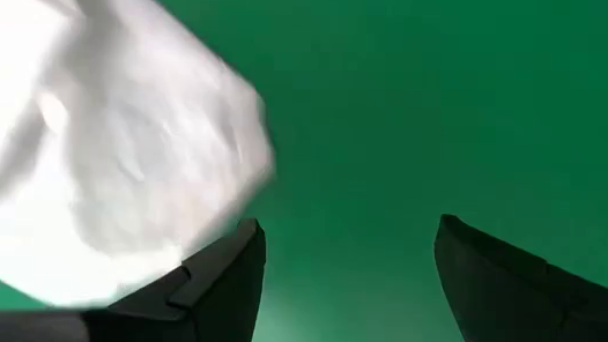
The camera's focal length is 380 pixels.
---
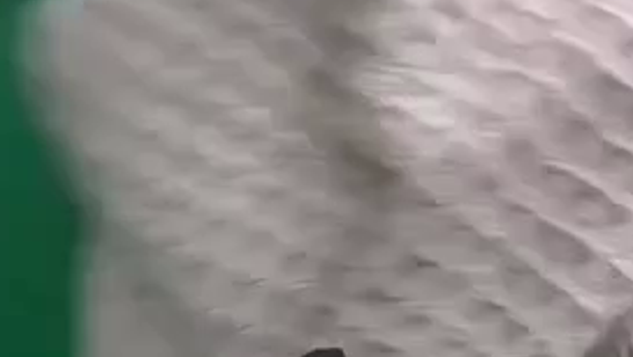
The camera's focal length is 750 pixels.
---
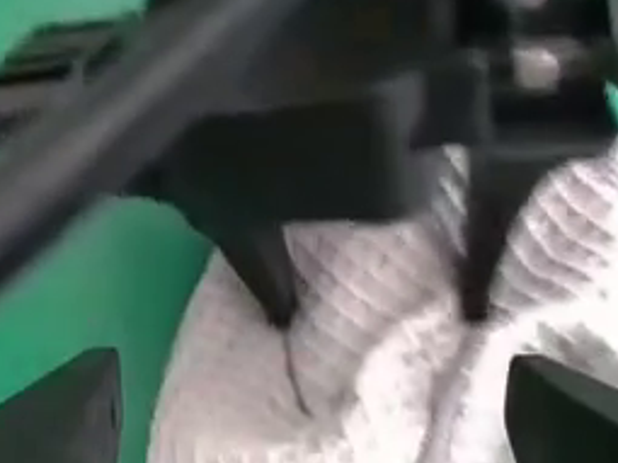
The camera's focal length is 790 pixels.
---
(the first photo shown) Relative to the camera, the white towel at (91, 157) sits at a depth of 6.7 inches.
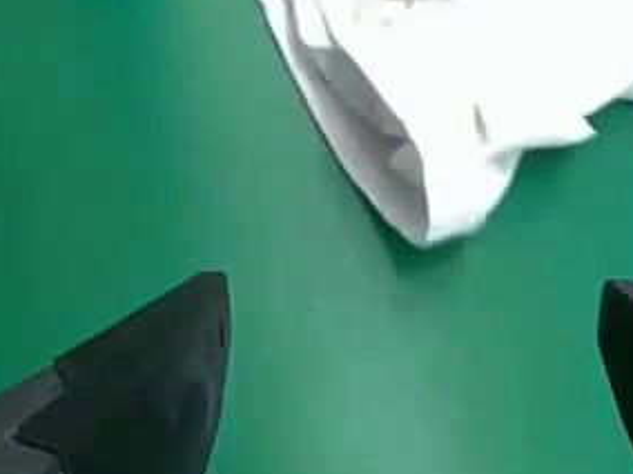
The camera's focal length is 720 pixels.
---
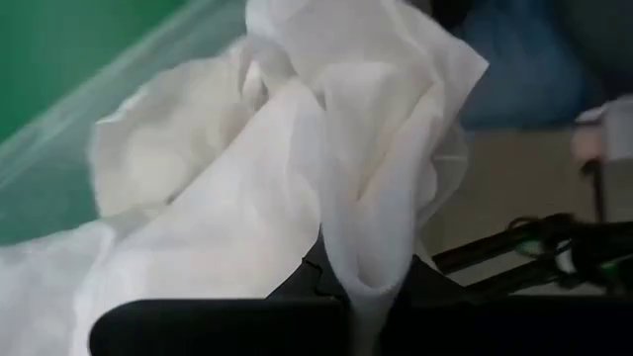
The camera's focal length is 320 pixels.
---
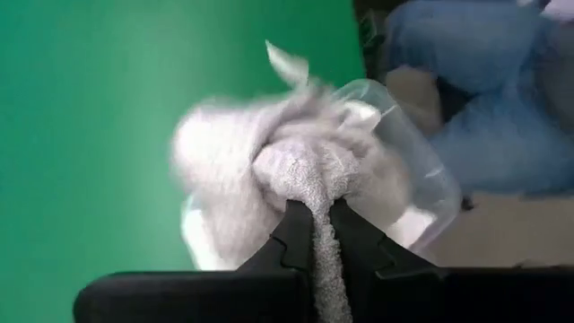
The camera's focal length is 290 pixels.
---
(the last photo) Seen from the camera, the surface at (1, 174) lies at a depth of 16.0 inches.
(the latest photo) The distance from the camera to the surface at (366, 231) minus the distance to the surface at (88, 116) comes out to -14.1 inches.
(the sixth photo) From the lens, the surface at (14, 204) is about 15.9 inches away.
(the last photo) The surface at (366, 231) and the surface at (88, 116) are 19.4 inches apart.
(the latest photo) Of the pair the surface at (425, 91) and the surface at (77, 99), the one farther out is the surface at (425, 91).
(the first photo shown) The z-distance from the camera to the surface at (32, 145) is 6.5 inches.
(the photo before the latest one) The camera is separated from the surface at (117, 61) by 12.1 inches.
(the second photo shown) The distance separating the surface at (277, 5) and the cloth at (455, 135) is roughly 1.8 inches.
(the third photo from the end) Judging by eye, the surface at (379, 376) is 10.5 inches from the camera.
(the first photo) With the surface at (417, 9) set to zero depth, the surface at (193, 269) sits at -4.7 inches.
